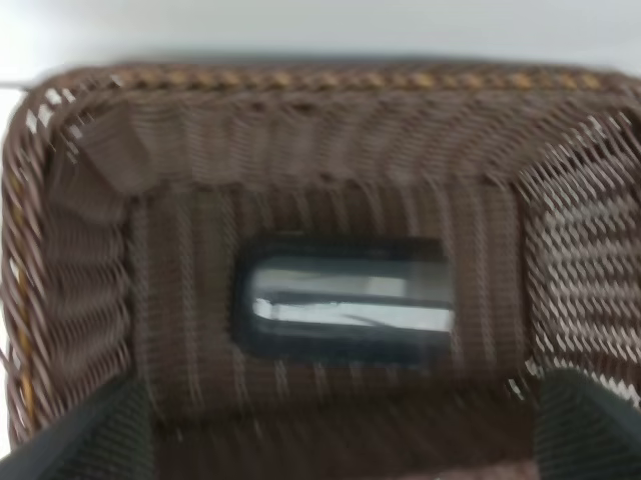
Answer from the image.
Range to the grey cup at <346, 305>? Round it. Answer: 0.30 m.
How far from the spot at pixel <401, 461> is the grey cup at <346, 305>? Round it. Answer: 0.08 m.
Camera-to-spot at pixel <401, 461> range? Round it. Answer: 0.29 m.
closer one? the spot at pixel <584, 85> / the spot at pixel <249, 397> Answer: The spot at pixel <584, 85>.
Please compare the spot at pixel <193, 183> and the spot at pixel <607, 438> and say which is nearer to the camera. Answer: The spot at pixel <607, 438>.
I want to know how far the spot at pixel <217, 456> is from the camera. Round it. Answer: 0.29 m.
